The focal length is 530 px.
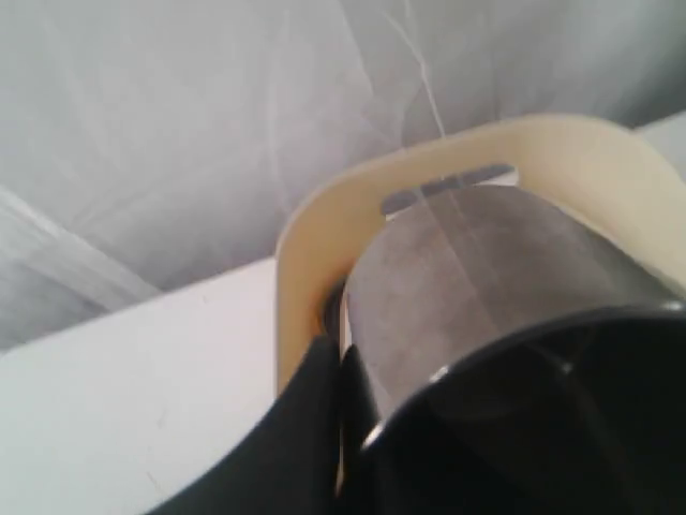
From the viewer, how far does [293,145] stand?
1.428ft

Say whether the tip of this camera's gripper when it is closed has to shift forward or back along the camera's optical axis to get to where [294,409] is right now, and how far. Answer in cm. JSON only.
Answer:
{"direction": "back", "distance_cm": 3.5}

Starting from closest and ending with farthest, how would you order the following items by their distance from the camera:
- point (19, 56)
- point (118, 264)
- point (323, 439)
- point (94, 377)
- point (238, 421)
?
point (323, 439)
point (19, 56)
point (238, 421)
point (94, 377)
point (118, 264)

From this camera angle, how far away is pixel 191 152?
1.372ft

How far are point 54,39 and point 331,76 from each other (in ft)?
0.59

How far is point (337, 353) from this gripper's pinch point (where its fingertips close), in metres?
0.02

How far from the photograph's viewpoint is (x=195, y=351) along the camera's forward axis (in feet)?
1.40

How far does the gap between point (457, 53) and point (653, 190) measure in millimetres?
210

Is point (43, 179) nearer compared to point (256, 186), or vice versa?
point (43, 179)

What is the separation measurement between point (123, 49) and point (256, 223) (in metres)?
0.20

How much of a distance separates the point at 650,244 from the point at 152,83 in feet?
1.04

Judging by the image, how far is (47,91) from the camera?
35.2cm

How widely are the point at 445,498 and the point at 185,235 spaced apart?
45.8cm

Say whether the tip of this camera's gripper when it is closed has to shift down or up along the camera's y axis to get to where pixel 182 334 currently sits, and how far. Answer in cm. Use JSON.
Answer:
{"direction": "down", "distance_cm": 5.1}

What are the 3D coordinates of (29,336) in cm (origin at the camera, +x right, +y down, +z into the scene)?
(-32.6, 10.7, 55.8)

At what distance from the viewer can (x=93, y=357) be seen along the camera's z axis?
17.81 inches

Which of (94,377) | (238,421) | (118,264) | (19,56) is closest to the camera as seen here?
(19,56)

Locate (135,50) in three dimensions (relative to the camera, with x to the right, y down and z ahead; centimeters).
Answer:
(-13.3, -11.8, 34.5)

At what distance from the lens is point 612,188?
0.26m

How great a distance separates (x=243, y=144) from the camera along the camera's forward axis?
1.389ft

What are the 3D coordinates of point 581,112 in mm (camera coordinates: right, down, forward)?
(215, -109, 475)

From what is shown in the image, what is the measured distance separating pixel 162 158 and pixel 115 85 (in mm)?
71

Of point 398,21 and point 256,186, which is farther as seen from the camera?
point 256,186

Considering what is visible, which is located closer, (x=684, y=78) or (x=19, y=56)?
(x=19, y=56)

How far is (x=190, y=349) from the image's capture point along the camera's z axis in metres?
0.43

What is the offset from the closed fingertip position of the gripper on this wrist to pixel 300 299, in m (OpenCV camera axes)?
(-0.022, 0.001, 0.141)

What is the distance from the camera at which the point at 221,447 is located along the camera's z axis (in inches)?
14.59
